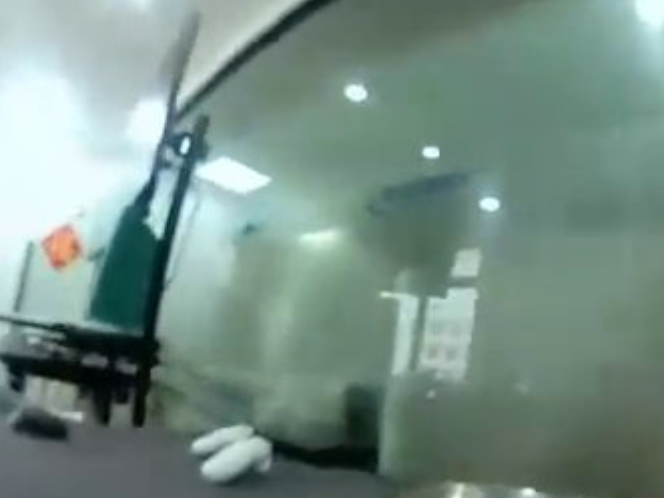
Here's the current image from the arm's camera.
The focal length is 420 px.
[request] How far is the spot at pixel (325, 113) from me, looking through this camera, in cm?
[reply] 119.2 centimeters
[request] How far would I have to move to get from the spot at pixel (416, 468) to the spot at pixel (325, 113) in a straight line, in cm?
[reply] 96.2 centimeters
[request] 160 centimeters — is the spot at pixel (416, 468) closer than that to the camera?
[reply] yes
